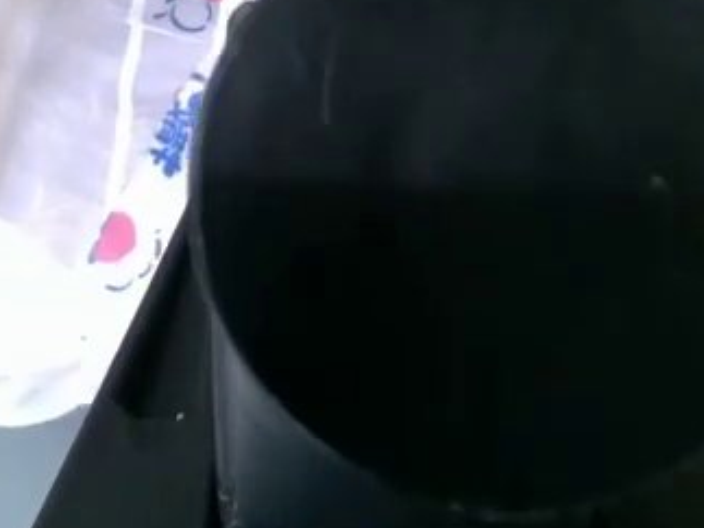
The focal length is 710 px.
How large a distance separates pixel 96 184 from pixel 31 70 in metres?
0.08

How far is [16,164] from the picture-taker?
0.39 metres

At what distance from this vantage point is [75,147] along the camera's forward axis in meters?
0.38

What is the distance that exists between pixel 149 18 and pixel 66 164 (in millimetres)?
93

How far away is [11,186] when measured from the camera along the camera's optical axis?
384 mm

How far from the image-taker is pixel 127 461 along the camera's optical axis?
0.247 feet

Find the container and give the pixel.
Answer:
(498, 173)

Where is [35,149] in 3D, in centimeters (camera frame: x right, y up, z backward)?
(-17.9, 6.5, -38.5)

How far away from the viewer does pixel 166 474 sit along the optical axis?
74 mm

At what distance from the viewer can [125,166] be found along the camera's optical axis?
14.38 inches

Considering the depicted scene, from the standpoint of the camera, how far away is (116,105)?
374mm

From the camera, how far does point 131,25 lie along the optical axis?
378 millimetres

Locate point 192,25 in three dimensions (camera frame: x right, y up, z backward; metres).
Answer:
(-0.085, 0.127, -0.366)
